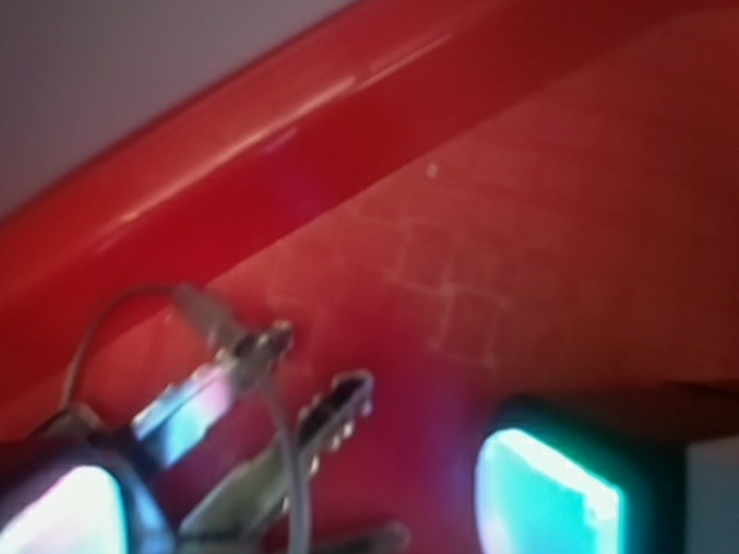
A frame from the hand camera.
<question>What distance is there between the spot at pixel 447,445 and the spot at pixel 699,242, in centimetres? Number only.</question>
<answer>5.1</answer>
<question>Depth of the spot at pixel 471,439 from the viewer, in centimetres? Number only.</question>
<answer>7.6</answer>
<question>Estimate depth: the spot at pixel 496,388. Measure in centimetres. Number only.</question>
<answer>7.7</answer>
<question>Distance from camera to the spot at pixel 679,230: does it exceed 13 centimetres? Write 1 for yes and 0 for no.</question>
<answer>0</answer>
